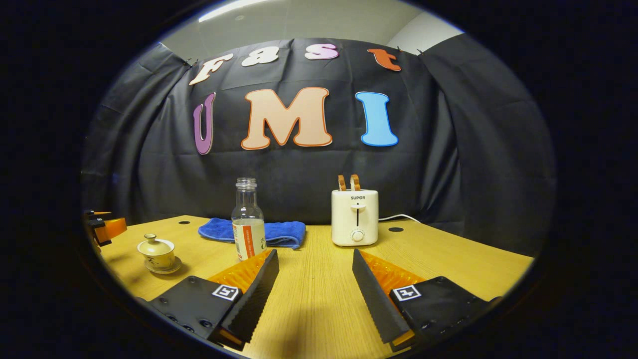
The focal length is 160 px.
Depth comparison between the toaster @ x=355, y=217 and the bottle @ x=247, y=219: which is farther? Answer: The toaster
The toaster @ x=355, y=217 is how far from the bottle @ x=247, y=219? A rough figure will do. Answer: Approximately 25 cm
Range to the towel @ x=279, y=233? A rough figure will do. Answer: Approximately 42 cm
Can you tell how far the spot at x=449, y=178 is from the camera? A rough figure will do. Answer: Approximately 55 cm
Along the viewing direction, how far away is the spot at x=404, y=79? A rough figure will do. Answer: Approximately 57 cm
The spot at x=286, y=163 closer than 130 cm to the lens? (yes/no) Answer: Yes
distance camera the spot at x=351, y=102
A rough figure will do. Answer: Approximately 58 cm
